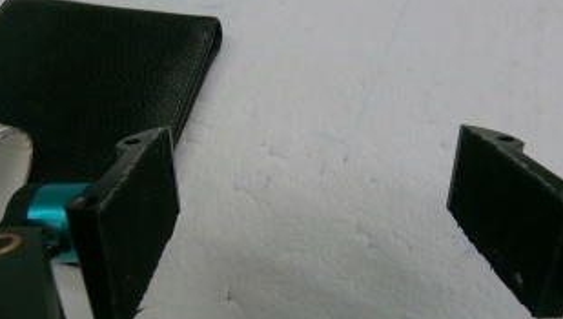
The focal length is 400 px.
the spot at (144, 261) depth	0.087 metres
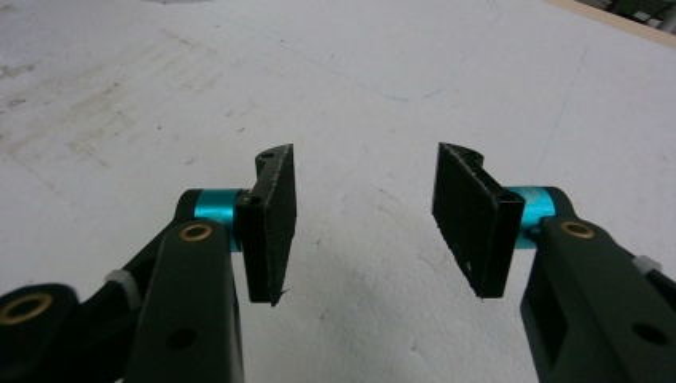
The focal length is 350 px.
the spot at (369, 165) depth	0.185 metres
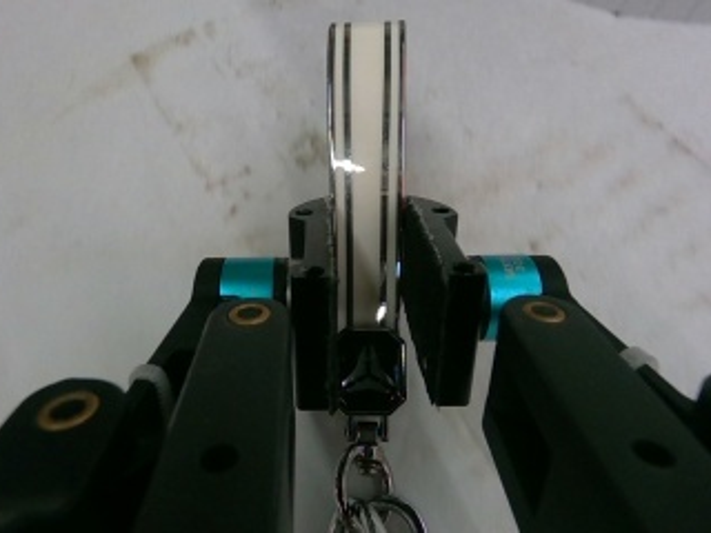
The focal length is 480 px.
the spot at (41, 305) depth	0.123 metres
